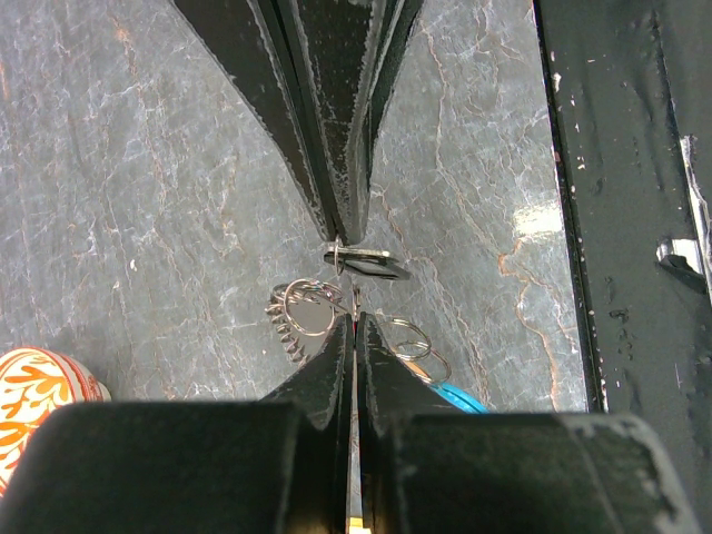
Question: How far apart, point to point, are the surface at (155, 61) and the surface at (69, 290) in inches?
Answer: 9.0

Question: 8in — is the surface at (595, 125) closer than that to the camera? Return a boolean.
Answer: false

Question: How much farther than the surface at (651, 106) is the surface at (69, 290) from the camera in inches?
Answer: 5.9

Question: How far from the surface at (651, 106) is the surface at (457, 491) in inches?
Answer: 11.9

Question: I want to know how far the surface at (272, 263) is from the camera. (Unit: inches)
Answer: 13.2

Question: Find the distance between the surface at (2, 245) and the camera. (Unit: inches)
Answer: 17.6

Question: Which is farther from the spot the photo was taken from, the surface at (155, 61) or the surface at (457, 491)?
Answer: surface at (155, 61)

